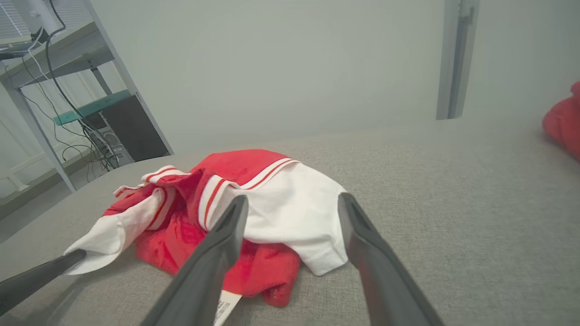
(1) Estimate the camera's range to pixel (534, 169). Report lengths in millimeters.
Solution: 212
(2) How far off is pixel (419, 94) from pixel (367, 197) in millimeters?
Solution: 518
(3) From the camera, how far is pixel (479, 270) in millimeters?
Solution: 148
